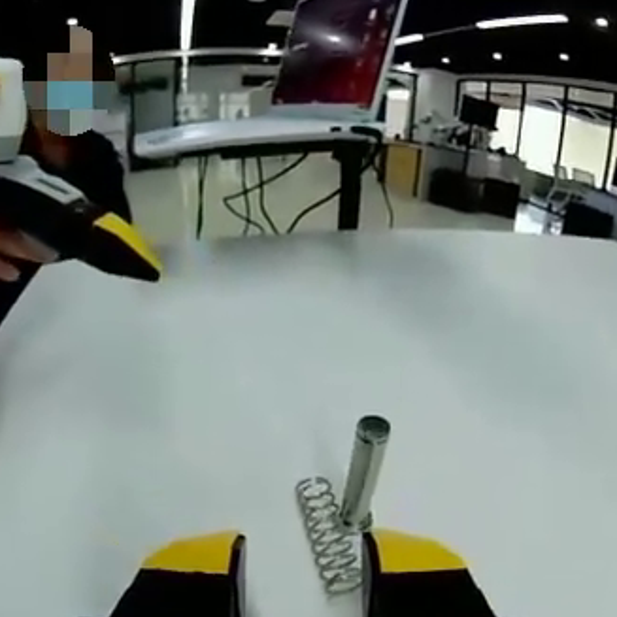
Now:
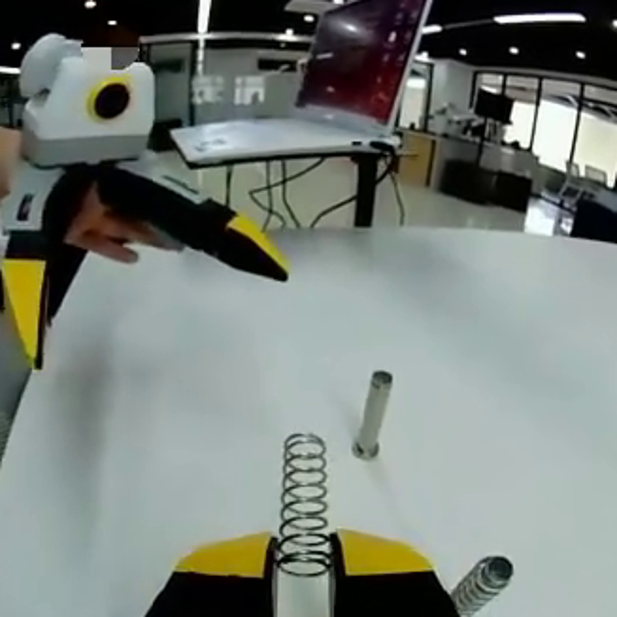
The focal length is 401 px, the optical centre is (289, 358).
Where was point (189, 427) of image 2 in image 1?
[116, 479]
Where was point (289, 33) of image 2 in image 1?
[272, 47]
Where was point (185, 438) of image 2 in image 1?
[110, 495]
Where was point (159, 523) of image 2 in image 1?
[69, 611]
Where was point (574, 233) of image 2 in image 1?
[569, 234]
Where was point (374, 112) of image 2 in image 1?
[355, 98]
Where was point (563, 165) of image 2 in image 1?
[550, 169]
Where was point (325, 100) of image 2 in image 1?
[302, 94]
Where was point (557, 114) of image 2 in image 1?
[542, 118]
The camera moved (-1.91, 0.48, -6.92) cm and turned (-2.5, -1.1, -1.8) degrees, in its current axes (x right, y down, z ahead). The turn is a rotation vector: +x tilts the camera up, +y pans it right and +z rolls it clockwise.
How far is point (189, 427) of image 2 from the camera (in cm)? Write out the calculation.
In image 1: (116, 479)
Lens distortion: too large to triangulate
Estimated depth ≈ 25.3 cm
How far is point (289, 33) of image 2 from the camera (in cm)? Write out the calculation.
In image 1: (272, 47)
Lens distortion: too large to triangulate
Estimated depth ≈ 406.9 cm
